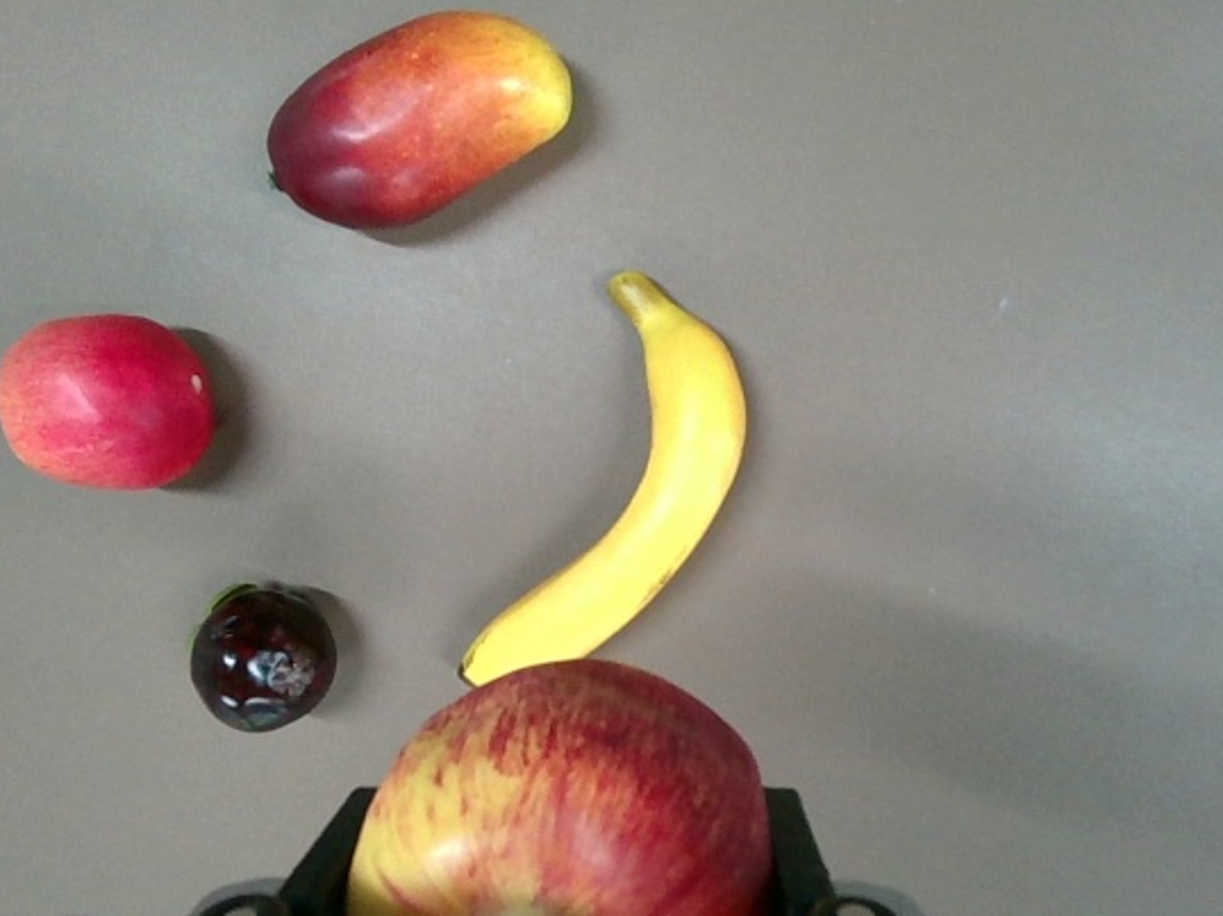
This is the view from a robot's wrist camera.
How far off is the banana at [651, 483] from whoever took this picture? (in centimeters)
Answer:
Around 36 cm.
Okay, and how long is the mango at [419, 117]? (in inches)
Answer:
Around 5 in.
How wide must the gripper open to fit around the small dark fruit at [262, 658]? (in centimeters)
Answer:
Around 6 cm.
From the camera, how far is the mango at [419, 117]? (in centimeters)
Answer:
Around 32 cm.
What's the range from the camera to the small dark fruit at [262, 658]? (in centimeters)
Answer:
Around 37 cm.
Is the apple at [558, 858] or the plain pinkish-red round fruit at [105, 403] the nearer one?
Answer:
The apple.
